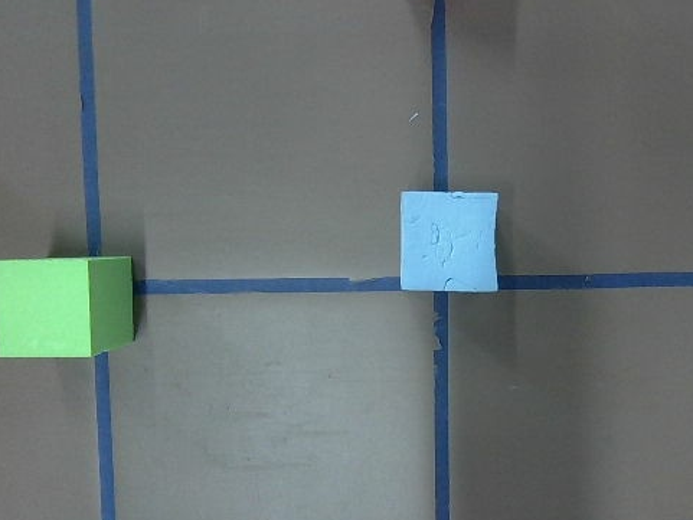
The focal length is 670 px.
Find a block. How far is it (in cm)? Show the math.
Pixel: (58, 307)
Edge pixels: (61, 258), (64, 356)
Size in the image = sqrt((64 - 61)^2 + (356 - 258)^2) = 98 px
True size ≈ 6.0 cm
Depth = focal length * true size / size in the image = 670 * 6.0 / 98 = 41.0 cm
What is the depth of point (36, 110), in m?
0.457
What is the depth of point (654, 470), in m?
0.469
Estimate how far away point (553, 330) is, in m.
0.463
